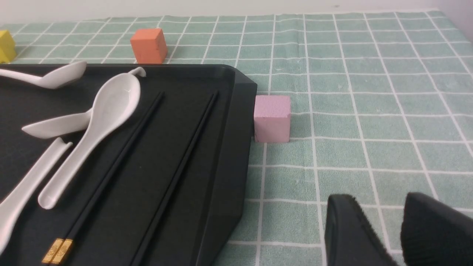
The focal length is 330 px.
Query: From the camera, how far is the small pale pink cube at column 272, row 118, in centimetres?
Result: About 31.3 centimetres.
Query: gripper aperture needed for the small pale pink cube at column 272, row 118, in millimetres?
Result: My estimate is 34 millimetres.
